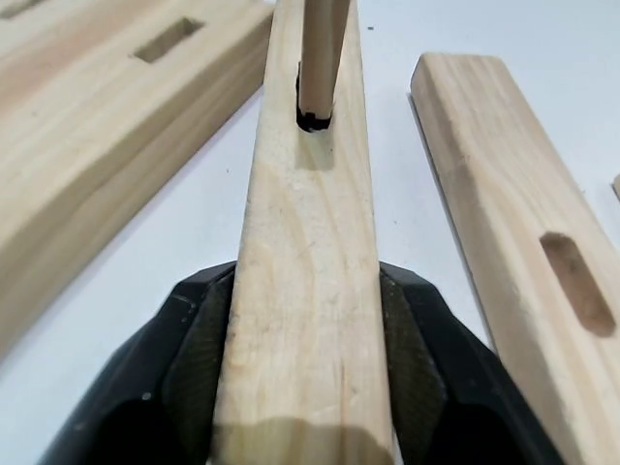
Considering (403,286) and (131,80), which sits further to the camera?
(131,80)

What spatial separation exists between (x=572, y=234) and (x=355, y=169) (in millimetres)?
74

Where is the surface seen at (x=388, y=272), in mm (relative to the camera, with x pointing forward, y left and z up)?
(81, -22, -7)

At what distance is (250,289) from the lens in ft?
0.253

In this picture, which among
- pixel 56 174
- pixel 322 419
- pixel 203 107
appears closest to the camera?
pixel 322 419

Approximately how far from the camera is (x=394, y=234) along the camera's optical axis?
0.112 metres

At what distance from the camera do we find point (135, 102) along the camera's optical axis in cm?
11.2

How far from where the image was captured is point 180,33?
0.143m

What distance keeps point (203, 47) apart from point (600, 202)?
187 millimetres

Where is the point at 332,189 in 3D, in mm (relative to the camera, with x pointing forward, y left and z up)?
(90, -7, 18)

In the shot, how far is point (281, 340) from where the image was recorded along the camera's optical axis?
0.236 ft

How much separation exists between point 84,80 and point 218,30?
6.3cm

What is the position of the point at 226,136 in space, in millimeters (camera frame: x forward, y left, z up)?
(138, 39, 53)

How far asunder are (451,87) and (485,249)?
3.18 inches

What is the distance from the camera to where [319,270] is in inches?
3.15

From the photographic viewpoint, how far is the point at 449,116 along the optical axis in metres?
0.124

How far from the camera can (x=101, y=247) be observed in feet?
0.351

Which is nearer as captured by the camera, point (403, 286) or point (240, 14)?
point (403, 286)

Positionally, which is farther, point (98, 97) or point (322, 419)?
point (98, 97)

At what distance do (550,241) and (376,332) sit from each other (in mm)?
71

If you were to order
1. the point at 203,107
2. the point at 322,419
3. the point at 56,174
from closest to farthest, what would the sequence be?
1. the point at 322,419
2. the point at 56,174
3. the point at 203,107

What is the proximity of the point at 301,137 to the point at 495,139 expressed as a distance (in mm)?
80

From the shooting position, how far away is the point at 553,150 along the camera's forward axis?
117 millimetres
